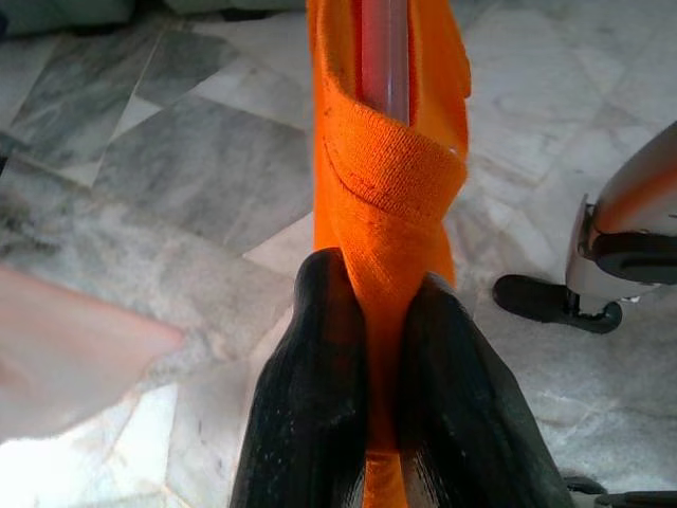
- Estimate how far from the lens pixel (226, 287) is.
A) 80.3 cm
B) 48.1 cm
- A
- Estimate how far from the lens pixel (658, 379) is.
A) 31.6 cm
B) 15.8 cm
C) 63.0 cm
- C
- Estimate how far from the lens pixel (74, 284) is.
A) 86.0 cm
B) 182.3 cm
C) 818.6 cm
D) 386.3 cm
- A
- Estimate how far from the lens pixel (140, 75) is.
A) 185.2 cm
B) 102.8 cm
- B
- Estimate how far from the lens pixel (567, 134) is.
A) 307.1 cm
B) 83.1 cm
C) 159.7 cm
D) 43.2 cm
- B
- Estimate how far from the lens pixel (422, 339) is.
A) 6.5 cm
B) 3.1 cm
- A
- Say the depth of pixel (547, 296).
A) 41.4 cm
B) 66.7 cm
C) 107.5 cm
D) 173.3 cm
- B
